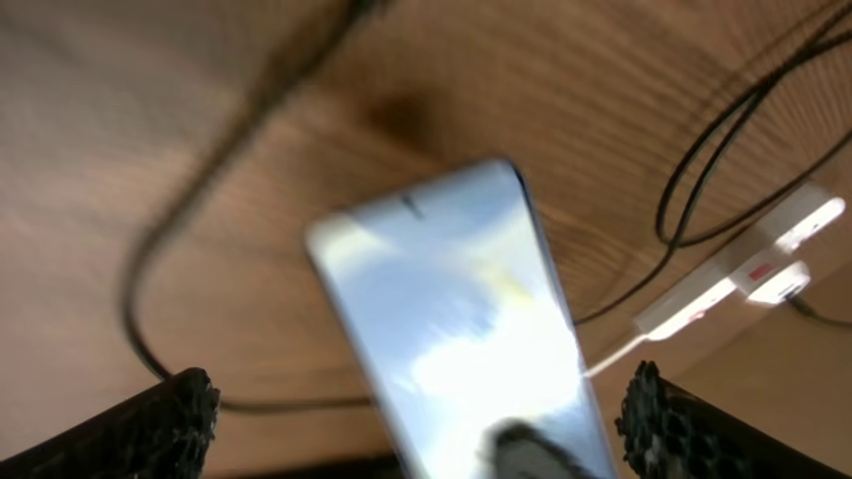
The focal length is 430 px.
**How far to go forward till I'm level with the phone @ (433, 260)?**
0.056 meters

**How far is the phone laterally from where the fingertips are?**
0.003 meters right

